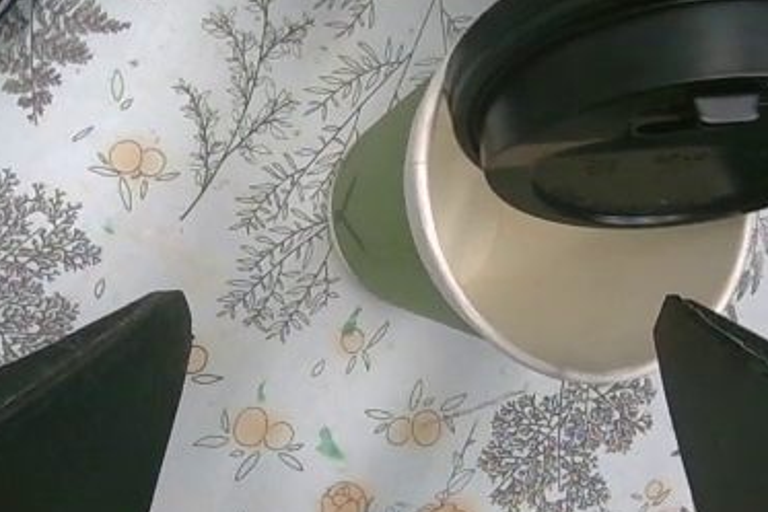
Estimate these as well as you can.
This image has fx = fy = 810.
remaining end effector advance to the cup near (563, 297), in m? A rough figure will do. Roughly 0.04 m.
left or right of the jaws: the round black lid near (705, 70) right
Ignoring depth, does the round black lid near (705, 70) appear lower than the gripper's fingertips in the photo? No.
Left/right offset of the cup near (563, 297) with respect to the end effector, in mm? For the cup near (563, 297): 35 mm right.
